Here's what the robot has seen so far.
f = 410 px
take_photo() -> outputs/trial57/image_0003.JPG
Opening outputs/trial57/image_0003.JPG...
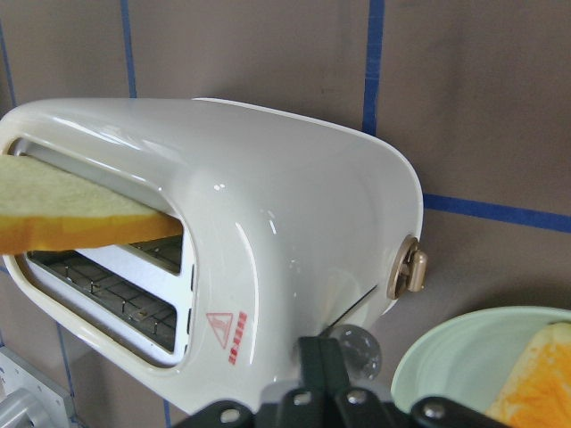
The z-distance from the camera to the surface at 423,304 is 295mm.
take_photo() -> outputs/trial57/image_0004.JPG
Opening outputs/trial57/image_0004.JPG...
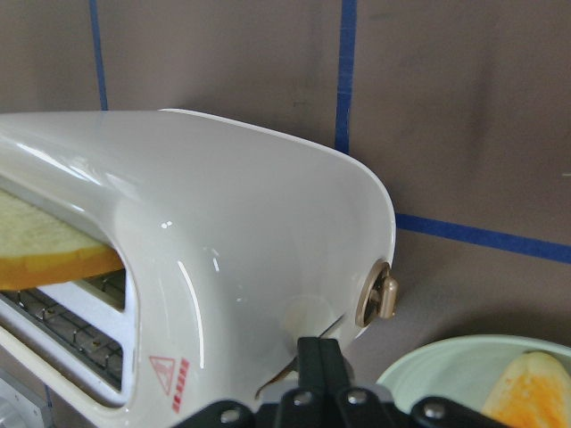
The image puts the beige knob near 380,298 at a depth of 226mm.
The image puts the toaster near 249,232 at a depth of 152mm.
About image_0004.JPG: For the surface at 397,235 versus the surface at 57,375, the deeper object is the surface at 397,235.
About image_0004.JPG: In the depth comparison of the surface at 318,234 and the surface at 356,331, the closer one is the surface at 318,234.
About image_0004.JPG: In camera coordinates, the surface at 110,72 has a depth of 369mm.
